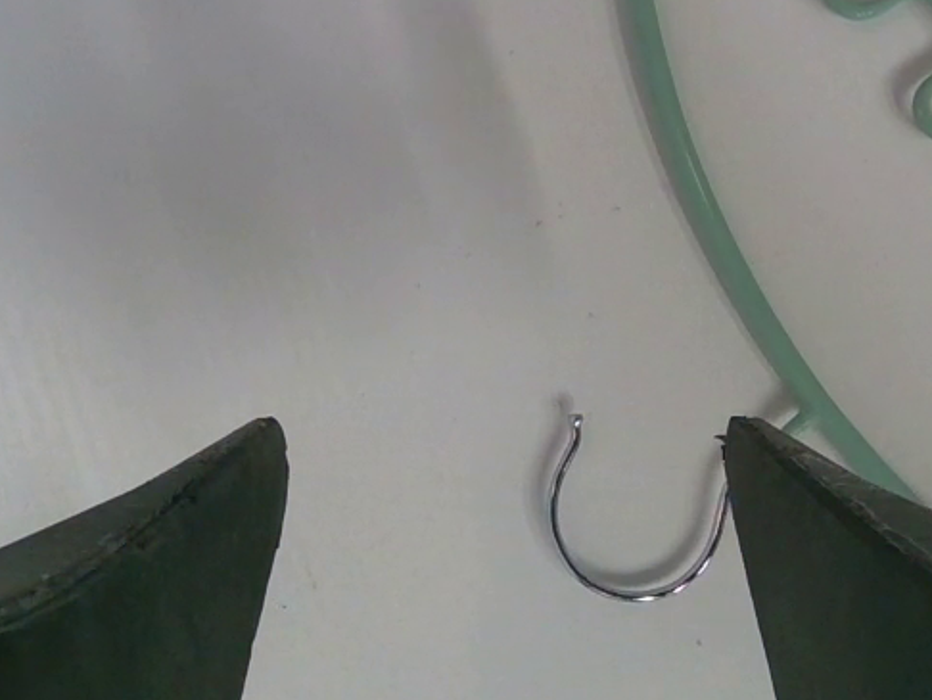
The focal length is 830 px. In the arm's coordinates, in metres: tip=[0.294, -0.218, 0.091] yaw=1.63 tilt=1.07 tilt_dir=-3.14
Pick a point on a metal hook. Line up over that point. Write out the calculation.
Metal hook: at (675, 585)
Where the gripper would land: (481, 458)
Error right in the image ≈ 0.054 m
Error up in the image ≈ -0.035 m
Image right, in the arm's axes = (cos(yaw), sin(yaw)) = (cos(1.63), sin(1.63)) = (-0.059, 0.998)
Image up, in the arm's axes = (-sin(yaw), cos(yaw)) = (-0.998, -0.059)
Move = error right × image right + error up × image up = 0.054 × (-0.059, 0.998) + (-0.035) × (-0.998, -0.059) = (0.032, 0.056) m
Goal = tip + move = (0.294, -0.218) + (0.032, 0.056) = (0.326, -0.162) m
Distance to move = √(0.032² + 0.056²) = 0.064 m
Lined up before moving (within 0.02 m)? 0.064 ≥ 0.02, so no
